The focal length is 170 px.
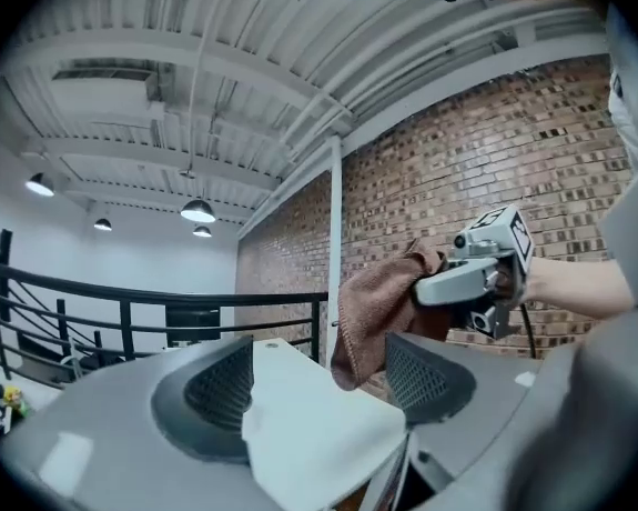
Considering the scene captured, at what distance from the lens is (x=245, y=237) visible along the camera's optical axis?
4.95 m

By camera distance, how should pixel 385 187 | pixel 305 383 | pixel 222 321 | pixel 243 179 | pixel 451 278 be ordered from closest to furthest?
pixel 451 278 < pixel 305 383 < pixel 385 187 < pixel 243 179 < pixel 222 321

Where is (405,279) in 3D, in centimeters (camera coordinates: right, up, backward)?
(7.9, -2.2, -14.2)

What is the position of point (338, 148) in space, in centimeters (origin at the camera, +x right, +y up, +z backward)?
(19.4, 105.8, -148.7)

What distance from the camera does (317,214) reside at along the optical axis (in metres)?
1.92

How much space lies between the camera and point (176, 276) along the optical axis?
439.2cm

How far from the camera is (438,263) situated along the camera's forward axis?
0.501ft

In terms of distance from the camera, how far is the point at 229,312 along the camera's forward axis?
5477mm

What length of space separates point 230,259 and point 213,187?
2896 mm

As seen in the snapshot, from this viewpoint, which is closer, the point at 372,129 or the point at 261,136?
the point at 372,129

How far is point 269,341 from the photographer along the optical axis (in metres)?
0.85

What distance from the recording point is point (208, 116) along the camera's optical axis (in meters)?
1.30

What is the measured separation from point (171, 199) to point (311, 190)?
3.77 m

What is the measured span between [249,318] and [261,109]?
13.728 ft

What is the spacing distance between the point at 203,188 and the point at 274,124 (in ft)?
8.34

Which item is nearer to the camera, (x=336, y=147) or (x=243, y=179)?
(x=336, y=147)

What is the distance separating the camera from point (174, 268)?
436.4 centimetres

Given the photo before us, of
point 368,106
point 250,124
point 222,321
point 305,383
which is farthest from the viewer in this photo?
point 222,321

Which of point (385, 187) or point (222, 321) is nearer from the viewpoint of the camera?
point (385, 187)

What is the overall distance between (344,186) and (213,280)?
17.813ft

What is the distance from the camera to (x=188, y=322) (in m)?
4.48

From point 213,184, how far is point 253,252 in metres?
1.83

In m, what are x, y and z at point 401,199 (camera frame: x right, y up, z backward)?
(0.585, 0.402, -1.095)
